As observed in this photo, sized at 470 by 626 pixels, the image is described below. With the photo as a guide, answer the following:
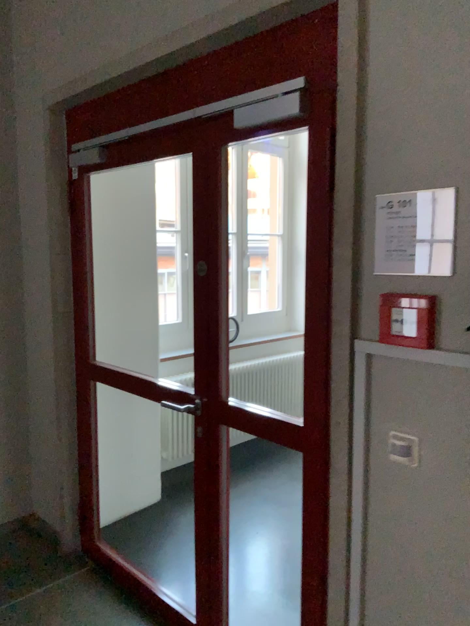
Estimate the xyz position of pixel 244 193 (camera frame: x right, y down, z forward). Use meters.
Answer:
(0.10, -1.03, 4.72)

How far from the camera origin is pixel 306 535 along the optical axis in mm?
1719

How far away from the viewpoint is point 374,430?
4.79 feet

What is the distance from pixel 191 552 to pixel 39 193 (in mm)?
2152

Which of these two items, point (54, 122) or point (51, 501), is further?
point (51, 501)

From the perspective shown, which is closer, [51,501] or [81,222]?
[81,222]

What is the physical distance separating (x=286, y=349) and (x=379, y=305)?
10.9ft

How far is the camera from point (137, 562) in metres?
2.77

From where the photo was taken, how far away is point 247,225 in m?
4.72

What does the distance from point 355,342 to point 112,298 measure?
2006 millimetres

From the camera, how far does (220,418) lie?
196 cm

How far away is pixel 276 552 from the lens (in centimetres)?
286

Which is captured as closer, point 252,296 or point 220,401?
point 220,401

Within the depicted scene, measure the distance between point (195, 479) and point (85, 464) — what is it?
0.94 m

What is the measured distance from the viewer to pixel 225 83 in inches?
72.4

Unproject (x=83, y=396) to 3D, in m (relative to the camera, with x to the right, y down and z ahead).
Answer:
(-0.78, 0.47, 2.69)

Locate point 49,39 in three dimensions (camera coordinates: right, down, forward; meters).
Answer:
(-0.96, -1.39, 2.69)

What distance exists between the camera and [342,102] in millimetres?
1425

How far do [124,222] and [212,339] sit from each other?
1.45 m

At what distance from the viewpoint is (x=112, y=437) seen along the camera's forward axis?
3188 mm

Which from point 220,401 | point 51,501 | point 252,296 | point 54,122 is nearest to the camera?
point 220,401

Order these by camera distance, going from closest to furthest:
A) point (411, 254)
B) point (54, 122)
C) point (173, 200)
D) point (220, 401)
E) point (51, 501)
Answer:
point (411, 254), point (220, 401), point (54, 122), point (51, 501), point (173, 200)

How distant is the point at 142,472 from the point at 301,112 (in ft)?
8.46
